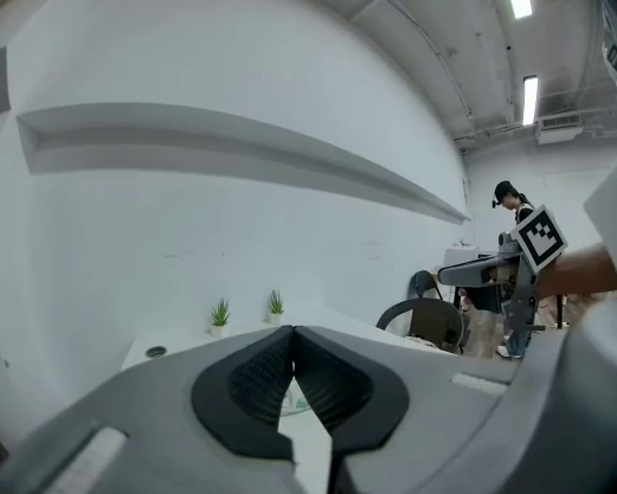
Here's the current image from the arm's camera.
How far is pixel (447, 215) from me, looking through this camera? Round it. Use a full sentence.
The distance from the camera to pixel (447, 215) is 2.3 m.
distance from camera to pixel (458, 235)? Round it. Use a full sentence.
Relative to the camera, pixel (458, 235) sits at a depth of 2.9 m.
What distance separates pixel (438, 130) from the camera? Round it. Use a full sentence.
From where the picture was taken, pixel (438, 130) is about 2.0 m away.
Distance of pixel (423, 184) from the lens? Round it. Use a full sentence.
Pixel (423, 184) lies at roughly 1.3 m from the camera.
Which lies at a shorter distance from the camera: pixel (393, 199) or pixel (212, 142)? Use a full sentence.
In this photo, of pixel (393, 199) and pixel (212, 142), the one closer to the camera is pixel (212, 142).
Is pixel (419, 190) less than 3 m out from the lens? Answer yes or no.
yes
